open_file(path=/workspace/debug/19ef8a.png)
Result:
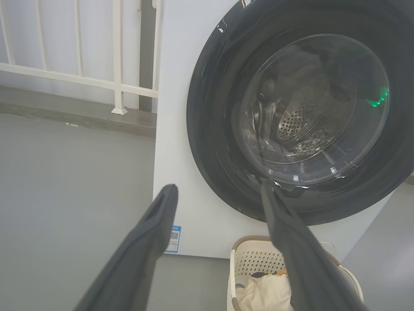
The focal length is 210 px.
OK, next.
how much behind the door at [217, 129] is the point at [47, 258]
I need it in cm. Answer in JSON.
{"answer_cm": 14.8}
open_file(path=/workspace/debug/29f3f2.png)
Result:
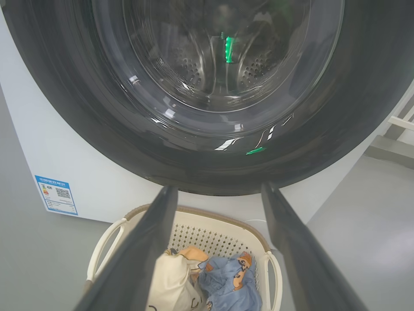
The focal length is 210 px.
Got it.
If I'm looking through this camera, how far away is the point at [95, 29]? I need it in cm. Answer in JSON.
{"answer_cm": 28.8}
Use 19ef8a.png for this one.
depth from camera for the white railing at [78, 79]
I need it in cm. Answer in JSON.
{"answer_cm": 126.1}
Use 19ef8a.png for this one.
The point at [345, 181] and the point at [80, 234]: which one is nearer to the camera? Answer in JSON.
{"answer": "point at [345, 181]"}
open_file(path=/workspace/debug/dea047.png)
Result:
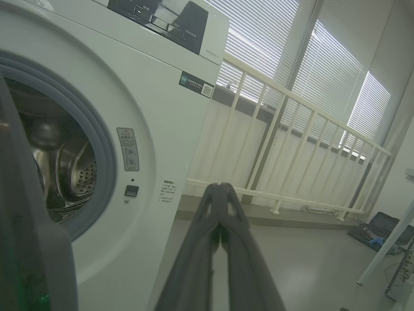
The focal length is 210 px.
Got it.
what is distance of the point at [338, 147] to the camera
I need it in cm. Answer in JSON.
{"answer_cm": 195.2}
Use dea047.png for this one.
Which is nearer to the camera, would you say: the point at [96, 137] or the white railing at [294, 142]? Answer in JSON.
{"answer": "point at [96, 137]"}
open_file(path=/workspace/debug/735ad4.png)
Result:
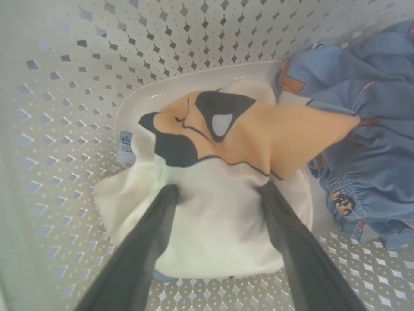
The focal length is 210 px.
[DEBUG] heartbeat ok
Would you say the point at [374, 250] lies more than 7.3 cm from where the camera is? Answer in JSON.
{"answer": true}
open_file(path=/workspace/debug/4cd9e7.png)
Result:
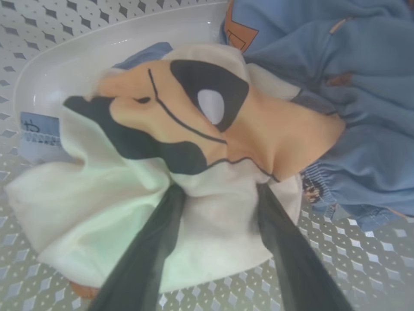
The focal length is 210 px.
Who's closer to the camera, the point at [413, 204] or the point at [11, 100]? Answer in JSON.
{"answer": "point at [413, 204]"}
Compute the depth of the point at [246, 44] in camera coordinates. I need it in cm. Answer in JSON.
{"answer_cm": 12.8}
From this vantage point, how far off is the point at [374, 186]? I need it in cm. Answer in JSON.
{"answer_cm": 8.6}
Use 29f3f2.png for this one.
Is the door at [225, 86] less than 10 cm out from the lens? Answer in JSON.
{"answer": false}
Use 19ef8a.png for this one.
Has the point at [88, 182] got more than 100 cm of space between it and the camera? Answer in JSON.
{"answer": false}
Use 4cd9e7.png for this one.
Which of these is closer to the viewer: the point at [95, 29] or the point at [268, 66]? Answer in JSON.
{"answer": "point at [268, 66]"}
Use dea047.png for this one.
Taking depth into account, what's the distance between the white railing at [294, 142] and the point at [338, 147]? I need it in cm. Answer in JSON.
{"answer_cm": 57.1}
